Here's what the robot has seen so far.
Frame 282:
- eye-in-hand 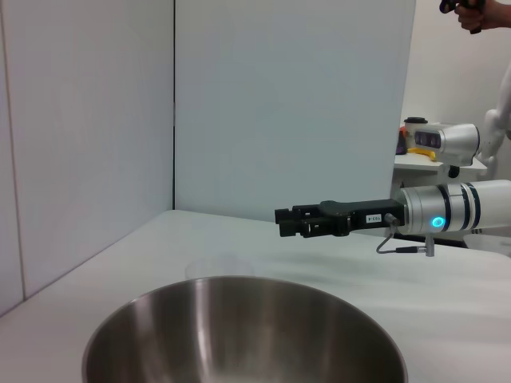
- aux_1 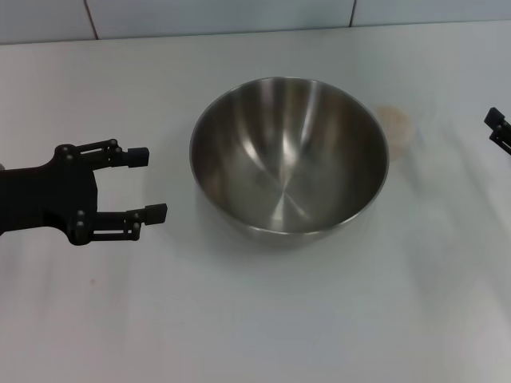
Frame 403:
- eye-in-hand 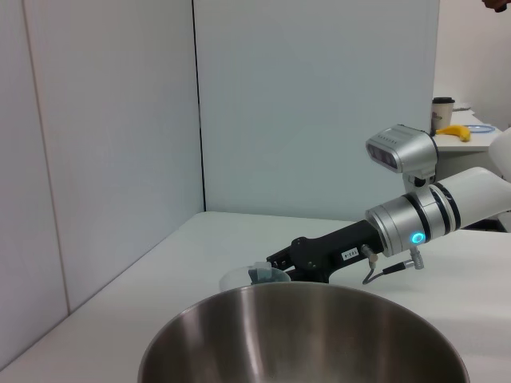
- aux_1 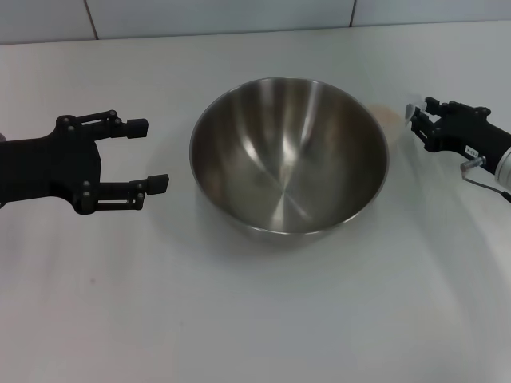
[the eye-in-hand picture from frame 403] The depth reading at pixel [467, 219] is fifty-two centimetres.
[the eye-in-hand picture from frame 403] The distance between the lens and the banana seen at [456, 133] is one hundred eighty-seven centimetres.
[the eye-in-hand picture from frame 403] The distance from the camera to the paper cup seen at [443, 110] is one hundred eighty-five centimetres.
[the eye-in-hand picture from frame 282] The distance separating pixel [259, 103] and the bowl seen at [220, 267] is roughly thirty-two centimetres.
